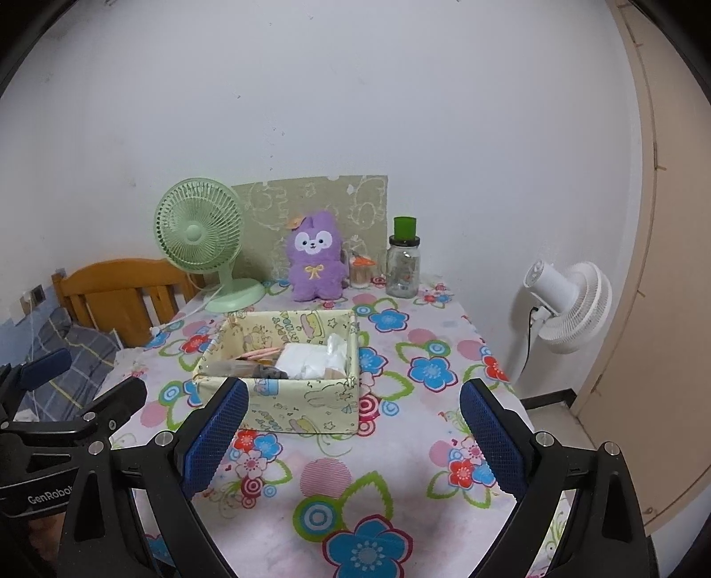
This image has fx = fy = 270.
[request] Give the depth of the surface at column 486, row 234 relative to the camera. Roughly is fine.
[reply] 28 inches
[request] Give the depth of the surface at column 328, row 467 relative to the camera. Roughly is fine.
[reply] 11 inches
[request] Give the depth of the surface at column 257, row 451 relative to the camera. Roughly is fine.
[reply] 11 inches
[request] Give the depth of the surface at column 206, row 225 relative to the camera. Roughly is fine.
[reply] 19 inches
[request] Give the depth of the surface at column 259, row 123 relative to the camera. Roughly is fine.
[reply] 22 inches
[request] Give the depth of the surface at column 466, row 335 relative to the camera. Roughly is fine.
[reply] 20 inches
